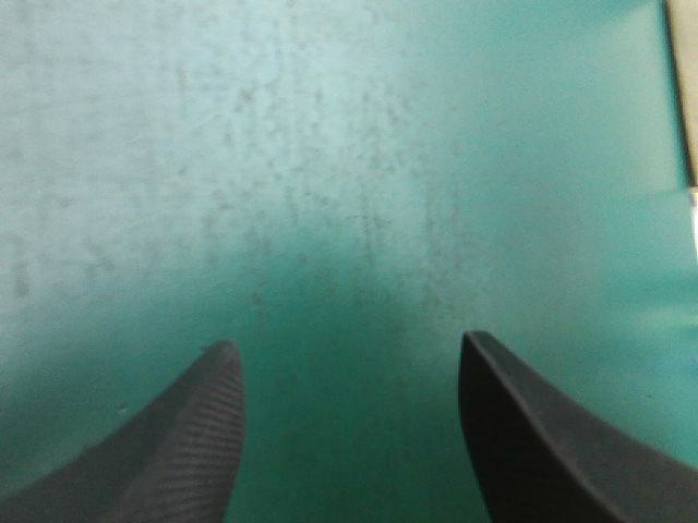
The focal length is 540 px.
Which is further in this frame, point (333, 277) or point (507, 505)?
point (333, 277)

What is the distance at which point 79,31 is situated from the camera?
0.583ft

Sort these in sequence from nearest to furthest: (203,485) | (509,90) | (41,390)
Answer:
1. (203,485)
2. (41,390)
3. (509,90)

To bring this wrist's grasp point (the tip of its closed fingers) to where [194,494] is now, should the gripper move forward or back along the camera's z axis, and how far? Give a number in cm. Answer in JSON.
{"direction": "back", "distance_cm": 3.4}

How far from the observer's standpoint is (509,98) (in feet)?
1.273

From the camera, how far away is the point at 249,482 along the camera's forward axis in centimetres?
19.3

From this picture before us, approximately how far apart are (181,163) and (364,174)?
0.331 feet

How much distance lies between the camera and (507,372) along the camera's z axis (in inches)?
3.78

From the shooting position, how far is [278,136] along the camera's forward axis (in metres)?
0.233

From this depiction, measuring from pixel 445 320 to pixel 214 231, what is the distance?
148 millimetres

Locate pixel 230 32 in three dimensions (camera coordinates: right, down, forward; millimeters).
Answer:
(-47, -84, 223)

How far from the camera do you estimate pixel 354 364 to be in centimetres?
24.0

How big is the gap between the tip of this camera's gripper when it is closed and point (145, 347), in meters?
0.087

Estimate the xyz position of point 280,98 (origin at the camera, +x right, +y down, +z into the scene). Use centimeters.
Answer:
(-2.8, -6.0, 23.7)

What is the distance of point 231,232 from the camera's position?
0.207m

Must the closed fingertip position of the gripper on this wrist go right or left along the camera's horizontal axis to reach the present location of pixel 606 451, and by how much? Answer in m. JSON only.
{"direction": "right", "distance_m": 0.033}

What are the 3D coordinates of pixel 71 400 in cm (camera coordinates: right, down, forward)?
(-7.9, 4.8, 15.8)

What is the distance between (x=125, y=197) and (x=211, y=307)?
0.048 meters

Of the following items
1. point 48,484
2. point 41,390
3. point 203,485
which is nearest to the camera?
point 48,484

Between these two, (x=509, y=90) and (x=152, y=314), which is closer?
(x=152, y=314)

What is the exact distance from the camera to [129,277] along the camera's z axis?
176 millimetres

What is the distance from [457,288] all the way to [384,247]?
0.064m

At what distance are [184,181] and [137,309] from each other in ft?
0.162

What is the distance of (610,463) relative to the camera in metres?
0.069

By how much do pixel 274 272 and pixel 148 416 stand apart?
13.4cm

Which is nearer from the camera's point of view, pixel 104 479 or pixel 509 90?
pixel 104 479

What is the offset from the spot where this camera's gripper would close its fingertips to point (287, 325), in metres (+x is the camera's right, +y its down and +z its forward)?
(-0.025, 0.005, 0.098)
